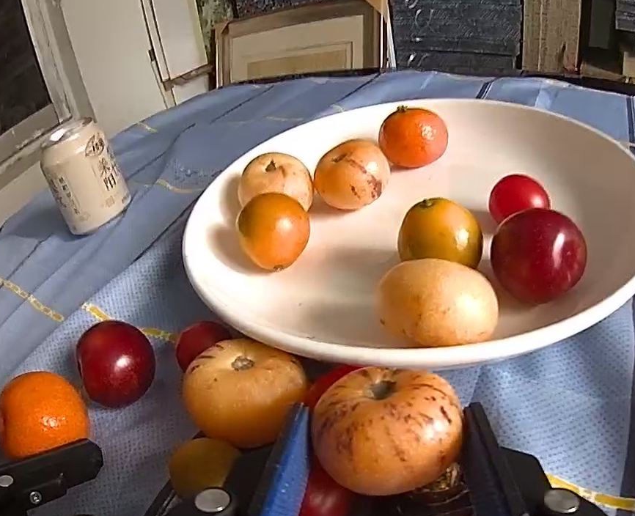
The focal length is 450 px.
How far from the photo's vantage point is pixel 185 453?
0.463 feet

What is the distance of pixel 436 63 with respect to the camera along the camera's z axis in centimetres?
125.2

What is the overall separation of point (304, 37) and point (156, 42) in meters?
0.522

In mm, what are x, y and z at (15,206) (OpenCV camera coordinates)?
(-860, -166, 1060)

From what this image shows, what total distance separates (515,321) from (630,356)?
52 mm

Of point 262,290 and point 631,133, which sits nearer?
point 262,290

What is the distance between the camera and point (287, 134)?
322 mm

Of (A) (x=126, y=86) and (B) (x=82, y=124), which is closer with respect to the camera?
(B) (x=82, y=124)

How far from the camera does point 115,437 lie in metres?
0.178

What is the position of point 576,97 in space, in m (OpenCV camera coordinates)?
(0.268, -0.180, 0.404)

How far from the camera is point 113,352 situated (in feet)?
0.591

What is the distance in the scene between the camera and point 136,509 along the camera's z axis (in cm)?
14.6

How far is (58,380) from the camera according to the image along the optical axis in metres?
0.167

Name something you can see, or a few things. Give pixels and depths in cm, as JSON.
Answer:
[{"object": "drink can", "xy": [86, 178], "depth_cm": 33.8}, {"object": "white plate", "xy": [627, 277], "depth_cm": 14.2}, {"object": "speckled yellow apple", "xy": [386, 431], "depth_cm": 10.1}]

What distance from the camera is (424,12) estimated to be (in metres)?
1.171

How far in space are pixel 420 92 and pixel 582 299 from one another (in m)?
0.376

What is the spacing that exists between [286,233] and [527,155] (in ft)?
0.579

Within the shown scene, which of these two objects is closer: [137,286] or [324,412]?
[324,412]
